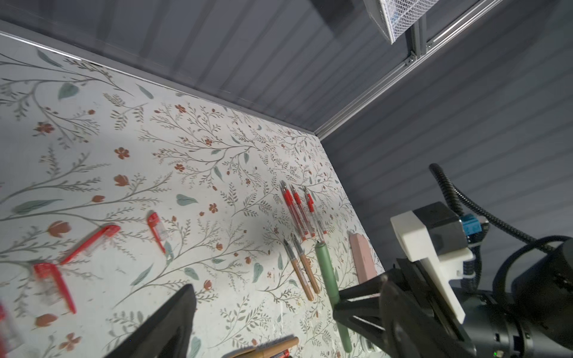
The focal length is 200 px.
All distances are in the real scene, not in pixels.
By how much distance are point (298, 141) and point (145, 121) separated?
0.477 metres

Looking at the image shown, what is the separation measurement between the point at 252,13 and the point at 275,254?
0.431 m

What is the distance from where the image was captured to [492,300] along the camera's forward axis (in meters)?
0.202

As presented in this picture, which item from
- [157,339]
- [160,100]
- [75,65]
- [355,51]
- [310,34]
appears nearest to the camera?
[157,339]

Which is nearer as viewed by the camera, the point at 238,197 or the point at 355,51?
the point at 238,197

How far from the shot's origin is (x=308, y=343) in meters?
0.349

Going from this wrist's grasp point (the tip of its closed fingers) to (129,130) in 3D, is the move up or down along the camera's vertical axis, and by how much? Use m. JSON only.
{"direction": "up", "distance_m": 0.116}

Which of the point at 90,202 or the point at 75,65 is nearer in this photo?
the point at 90,202

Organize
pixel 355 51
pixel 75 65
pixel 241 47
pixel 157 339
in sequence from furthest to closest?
pixel 355 51 → pixel 241 47 → pixel 75 65 → pixel 157 339

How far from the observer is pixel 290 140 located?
668 mm

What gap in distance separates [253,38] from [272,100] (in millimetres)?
208

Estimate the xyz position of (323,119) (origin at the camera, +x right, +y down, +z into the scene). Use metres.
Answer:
(0.161, -0.240, 0.872)

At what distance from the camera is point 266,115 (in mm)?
672

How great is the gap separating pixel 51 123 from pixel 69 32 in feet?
0.544

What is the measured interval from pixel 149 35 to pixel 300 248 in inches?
18.26

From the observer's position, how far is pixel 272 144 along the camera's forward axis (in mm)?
574

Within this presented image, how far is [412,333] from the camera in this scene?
7.1cm

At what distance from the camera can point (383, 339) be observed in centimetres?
20.5

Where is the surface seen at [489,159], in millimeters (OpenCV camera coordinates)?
(625, -55, 616)

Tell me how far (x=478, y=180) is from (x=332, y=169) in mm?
461

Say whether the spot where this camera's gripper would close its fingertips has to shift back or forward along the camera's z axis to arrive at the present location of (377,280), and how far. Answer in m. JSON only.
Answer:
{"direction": "forward", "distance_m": 0.123}

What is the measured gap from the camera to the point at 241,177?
417 mm

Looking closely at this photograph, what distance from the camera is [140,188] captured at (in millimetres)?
267

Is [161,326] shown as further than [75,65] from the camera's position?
No

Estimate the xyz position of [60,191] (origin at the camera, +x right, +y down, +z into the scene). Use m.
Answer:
(-0.236, 0.012, 0.209)

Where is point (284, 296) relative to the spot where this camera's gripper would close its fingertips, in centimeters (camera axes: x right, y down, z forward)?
(-0.3, 14.6, 26.2)

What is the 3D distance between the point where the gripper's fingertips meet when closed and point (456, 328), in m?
0.175
